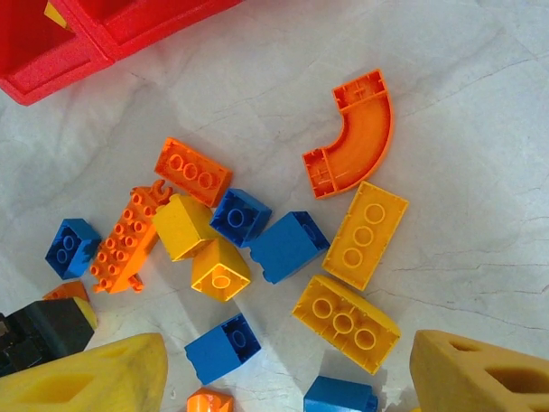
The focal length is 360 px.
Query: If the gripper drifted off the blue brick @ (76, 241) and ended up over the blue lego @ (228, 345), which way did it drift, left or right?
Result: right
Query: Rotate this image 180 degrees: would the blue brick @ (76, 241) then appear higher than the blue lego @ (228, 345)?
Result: no
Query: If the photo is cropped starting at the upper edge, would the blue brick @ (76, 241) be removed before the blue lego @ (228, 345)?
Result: yes
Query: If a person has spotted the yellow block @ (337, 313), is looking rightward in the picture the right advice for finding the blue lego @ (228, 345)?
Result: no
